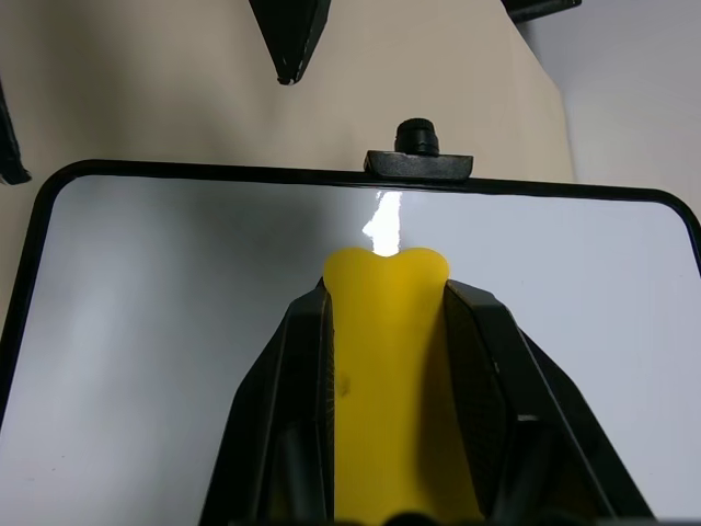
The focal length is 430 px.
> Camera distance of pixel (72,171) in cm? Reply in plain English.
It's 10.9 cm away.
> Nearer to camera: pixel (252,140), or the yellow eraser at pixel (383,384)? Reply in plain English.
The yellow eraser at pixel (383,384), it seems.
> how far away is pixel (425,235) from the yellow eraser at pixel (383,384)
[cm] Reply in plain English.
approx 4.7 cm
